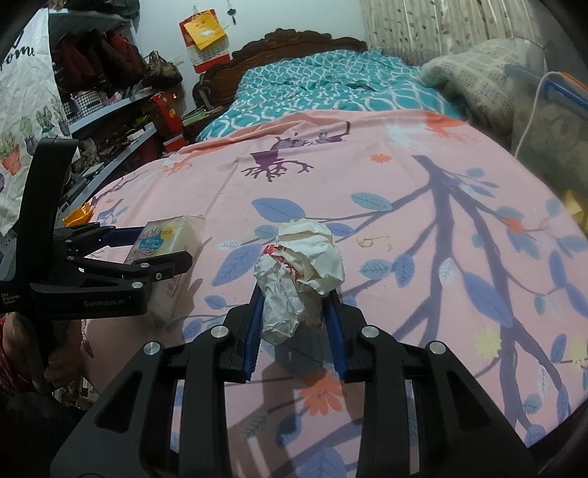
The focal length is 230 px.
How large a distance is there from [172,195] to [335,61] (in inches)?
78.44

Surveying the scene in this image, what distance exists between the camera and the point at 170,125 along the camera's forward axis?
1640 millimetres

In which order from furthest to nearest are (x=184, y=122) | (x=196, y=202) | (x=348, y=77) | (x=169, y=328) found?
(x=184, y=122)
(x=348, y=77)
(x=196, y=202)
(x=169, y=328)

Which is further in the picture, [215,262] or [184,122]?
[184,122]

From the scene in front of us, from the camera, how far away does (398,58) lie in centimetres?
131.9

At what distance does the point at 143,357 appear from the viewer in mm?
53

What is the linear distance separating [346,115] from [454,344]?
52.0 cm

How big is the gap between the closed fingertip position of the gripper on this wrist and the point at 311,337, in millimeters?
29

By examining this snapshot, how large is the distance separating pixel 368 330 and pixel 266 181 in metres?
0.252

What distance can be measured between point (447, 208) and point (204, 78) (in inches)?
93.74

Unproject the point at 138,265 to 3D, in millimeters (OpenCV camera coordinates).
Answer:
(-106, 20, 128)

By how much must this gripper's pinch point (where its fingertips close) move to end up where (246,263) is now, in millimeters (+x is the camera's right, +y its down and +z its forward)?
(-42, -13, 60)

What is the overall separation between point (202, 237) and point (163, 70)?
214.9 centimetres

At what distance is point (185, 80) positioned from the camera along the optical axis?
1691mm

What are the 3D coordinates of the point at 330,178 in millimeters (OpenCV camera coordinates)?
(45, -70, 268)

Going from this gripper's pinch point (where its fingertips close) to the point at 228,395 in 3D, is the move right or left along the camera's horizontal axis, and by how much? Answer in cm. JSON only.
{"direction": "left", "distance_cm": 4.1}

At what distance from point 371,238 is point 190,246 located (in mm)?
162

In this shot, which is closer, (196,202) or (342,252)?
(342,252)

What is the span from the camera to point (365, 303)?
0.460 feet

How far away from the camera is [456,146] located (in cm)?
29.4

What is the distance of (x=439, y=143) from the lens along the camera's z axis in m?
0.312

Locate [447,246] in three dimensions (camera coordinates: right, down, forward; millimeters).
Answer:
(126, 9, 155)

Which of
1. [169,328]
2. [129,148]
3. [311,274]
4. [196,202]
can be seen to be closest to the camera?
[311,274]

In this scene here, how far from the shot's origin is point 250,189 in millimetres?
285

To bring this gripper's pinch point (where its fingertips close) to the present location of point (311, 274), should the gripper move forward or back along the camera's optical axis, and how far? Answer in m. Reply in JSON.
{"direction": "back", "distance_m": 0.035}

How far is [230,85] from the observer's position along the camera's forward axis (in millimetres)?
1776

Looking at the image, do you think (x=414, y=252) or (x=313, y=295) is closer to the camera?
(x=313, y=295)
